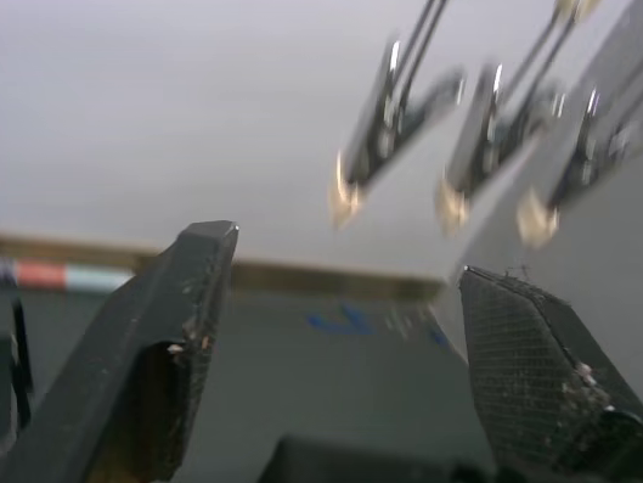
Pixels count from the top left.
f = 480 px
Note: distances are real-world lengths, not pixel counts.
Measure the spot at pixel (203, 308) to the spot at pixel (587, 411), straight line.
5.4 cm.
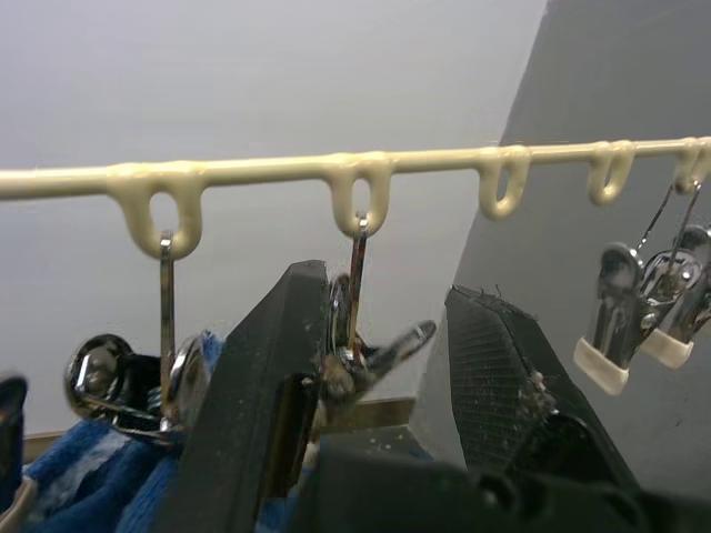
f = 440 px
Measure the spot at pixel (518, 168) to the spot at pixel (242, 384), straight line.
10.1 cm.
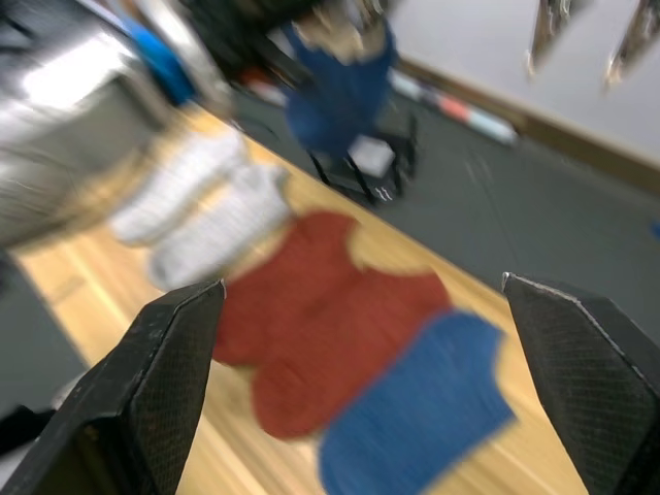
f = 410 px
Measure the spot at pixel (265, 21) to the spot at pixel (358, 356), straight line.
26.0 cm.
